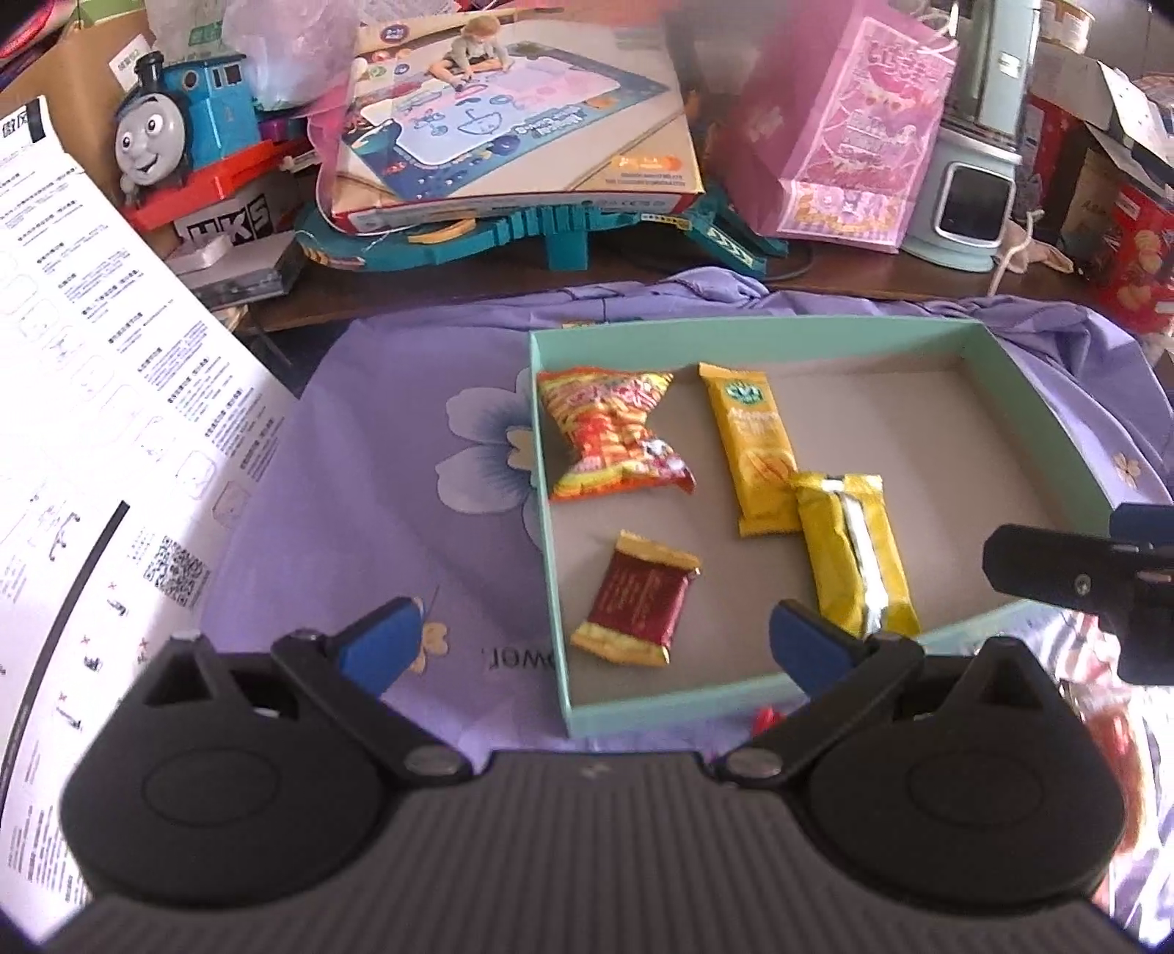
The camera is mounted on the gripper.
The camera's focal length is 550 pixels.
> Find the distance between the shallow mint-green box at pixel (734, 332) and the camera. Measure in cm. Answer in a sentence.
The range from the camera to the shallow mint-green box at pixel (734, 332) is 36.0 cm.
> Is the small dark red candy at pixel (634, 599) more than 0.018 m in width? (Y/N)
Y
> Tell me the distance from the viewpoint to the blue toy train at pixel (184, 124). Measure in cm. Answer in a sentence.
From where the picture was taken, the blue toy train at pixel (184, 124) is about 32.6 cm away.
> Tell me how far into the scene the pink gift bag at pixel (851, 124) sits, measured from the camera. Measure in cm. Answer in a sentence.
The depth of the pink gift bag at pixel (851, 124) is 37.7 cm.
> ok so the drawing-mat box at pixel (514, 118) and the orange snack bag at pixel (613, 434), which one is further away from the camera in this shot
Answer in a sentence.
Measured from the camera, the farther of the drawing-mat box at pixel (514, 118) and the orange snack bag at pixel (613, 434) is the drawing-mat box.
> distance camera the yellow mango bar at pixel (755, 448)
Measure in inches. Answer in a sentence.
The yellow mango bar at pixel (755, 448) is at a depth of 13.0 in.
